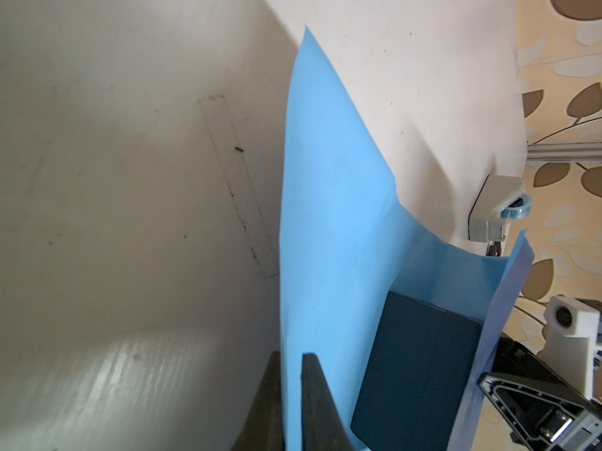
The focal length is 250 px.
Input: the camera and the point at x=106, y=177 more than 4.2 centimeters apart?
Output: Yes
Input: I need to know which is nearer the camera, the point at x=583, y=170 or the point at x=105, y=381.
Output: Looks like the point at x=105, y=381.
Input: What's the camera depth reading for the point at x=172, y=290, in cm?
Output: Approximately 10.4 centimeters.
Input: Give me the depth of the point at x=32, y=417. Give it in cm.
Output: Depth: 8.1 centimeters.
